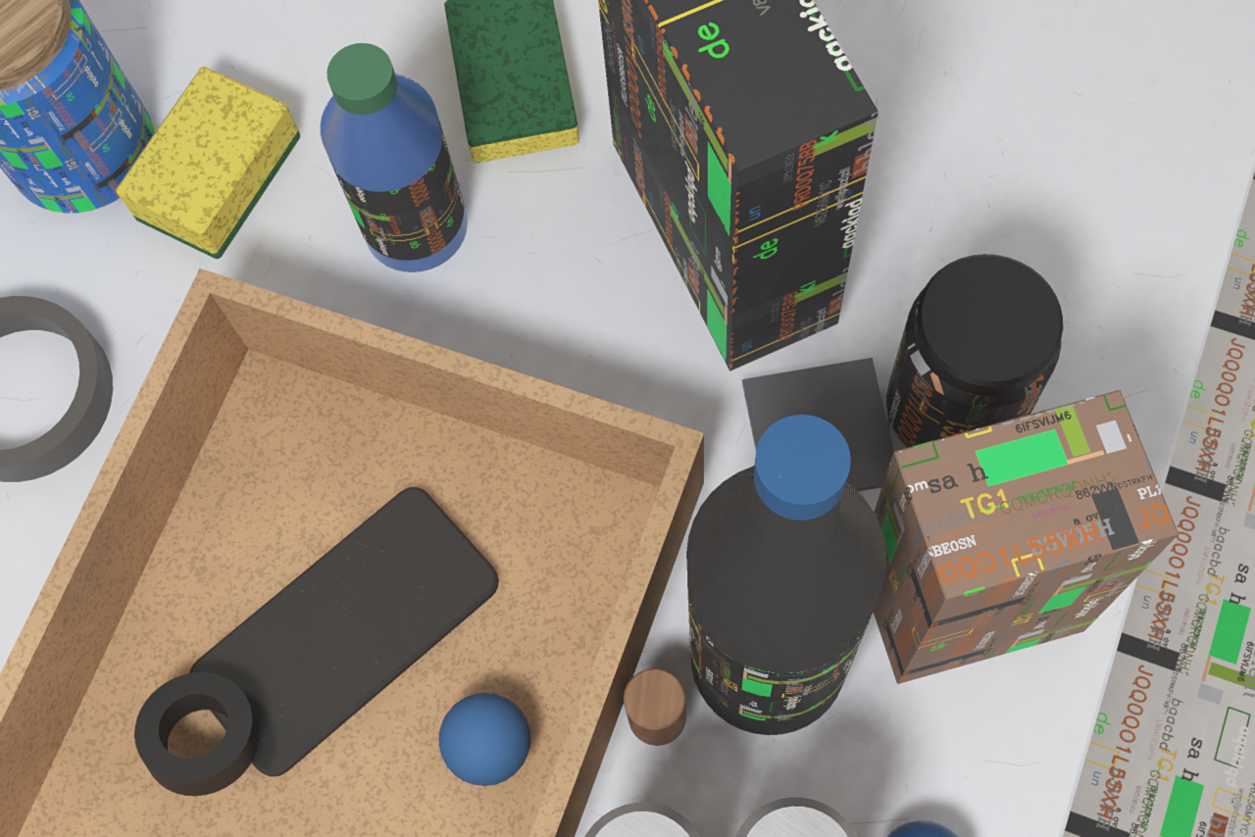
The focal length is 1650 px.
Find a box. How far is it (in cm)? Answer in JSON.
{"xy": [1014, 534], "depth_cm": 64.2}
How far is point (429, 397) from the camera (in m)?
0.832
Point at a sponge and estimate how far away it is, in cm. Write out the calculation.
Location: (209, 162)
Edges: (162, 232), (256, 90)
Size in the image = √((256 − 162)² + (232 − 90)²) = 170 px
Physical size ≈ 9.1 cm
Distance = focal length × physical size ÷ size in the image = 1650 × 9.1 ÷ 170 = 88.3 cm
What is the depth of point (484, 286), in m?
0.878
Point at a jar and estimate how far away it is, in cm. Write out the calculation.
Location: (974, 349)
Edges: (894, 363), (1062, 317)
Size in the image = √((1062 − 894)² + (363 − 317)²) = 174 px
Physical size ≈ 8.1 cm
Distance = focal length × physical size ÷ size in the image = 1650 × 8.1 ÷ 174 = 76.8 cm
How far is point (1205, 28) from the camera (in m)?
0.913
